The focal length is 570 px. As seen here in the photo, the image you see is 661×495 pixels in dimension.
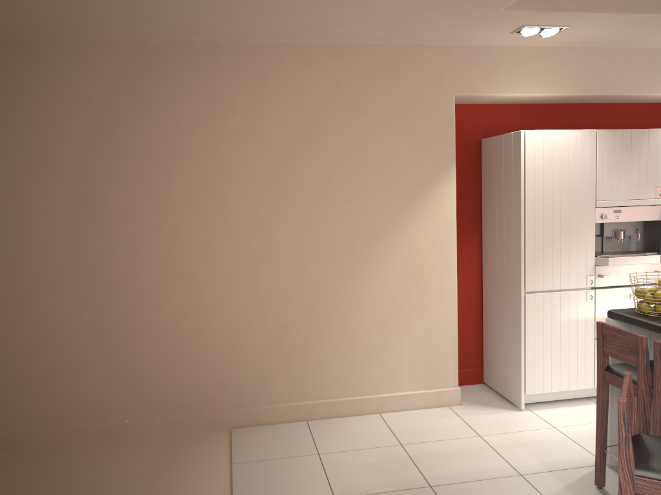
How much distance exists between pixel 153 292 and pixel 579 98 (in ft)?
13.1

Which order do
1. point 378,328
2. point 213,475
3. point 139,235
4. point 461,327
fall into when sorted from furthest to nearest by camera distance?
point 461,327, point 378,328, point 139,235, point 213,475

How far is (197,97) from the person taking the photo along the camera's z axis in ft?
14.1

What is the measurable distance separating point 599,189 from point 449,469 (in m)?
2.53

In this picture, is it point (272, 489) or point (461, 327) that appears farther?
point (461, 327)

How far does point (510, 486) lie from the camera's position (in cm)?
351

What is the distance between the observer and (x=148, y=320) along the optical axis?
437cm

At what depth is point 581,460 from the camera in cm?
381

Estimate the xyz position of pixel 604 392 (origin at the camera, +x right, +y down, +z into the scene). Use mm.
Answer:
(1622, 878, 3388)

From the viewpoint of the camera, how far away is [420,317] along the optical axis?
4.76m

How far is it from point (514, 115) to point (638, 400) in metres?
2.95

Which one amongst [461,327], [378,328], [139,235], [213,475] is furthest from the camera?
[461,327]

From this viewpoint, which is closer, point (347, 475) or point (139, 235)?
point (347, 475)

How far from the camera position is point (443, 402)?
483cm

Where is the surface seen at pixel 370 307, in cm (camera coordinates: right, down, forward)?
(32, 52, 468)

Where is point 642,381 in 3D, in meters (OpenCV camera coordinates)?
(1.65, 0.73, 3.04)

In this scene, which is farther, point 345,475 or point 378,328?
point 378,328

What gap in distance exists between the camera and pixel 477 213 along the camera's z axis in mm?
5239

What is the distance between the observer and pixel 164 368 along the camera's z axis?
4.42 m

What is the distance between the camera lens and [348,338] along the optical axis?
4665 millimetres

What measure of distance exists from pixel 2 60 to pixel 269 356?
9.53 ft

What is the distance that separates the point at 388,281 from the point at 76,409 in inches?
103

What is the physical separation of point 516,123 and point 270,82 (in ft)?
7.62
